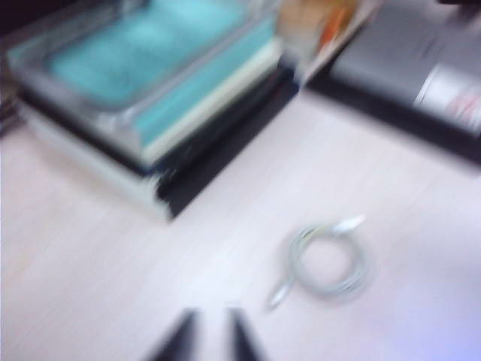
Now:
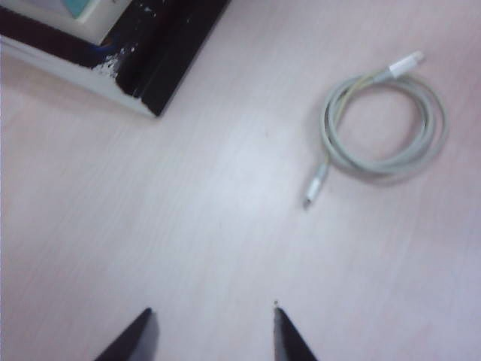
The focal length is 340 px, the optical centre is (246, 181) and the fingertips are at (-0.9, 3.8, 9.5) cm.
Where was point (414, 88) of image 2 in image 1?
[354, 240]
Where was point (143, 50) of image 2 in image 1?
[179, 173]
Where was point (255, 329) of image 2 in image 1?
out of view
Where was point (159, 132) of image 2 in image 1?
[169, 232]
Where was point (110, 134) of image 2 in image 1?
[129, 226]
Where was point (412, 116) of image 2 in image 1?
[351, 258]
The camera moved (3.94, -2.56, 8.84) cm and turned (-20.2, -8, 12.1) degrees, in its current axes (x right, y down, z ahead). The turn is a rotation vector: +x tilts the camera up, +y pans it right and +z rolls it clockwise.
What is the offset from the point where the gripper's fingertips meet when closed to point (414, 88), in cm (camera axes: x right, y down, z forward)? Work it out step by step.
In image 1: (354, 240)
Lens distortion: small
Corrected for the turn = (354, 240) rotated by (20.2, 8, -12.1) degrees = (409, 88)
Parallax in x = 409 - 414 = -5 px, too small to triangulate
Estimated depth ~ 24.5 cm
Right of the camera = (x - centre x) * depth / focal length = (414 - 246) * 24.5 / 340 = 12.1 cm
Down from the camera = (y - centre y) * depth / focal length = (88 - 181) * 24.5 / 340 = -6.7 cm
From the fingertips = (right, down, depth) - fingertips = (12.1, -6.7, 24.5) - (-0.9, 3.8, 9.5) = (13.0, -10.5, 15.0) cm
Between the fingers? no
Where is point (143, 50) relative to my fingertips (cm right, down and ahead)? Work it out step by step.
In image 1: (179, 173)
Lens distortion: small
Corrected for the turn = (179, 173) rotated by (20.2, 8, -12.1) degrees = (211, 59)
Parallax in x = 211 - 143 = 68 px
Pixels from centre = 211 - 246 = -35 px
Depth = (focal length * move right - pixels from centre * move ahead) / parallax = (340 * 3.94 - (-35) * 8.84) / 68 = (1339.6 - (-309.4)) / 68 = 1649 / 68 = 24.2 cm
Right of the camera = (x - centre x) * depth / focal length = (143 - 246) * 24.2 / 340 = -7.3 cm
Down from the camera = (y - centre y) * depth / focal length = (50 - 181) * 24.2 / 340 = -9.3 cm
From the fingertips = (right, down, depth) - fingertips = (-7.3, -9.3, 24.2) - (-0.9, 3.8, 9.5) = (-6.4, -13.1, 14.7) cm
Between the fingers? no
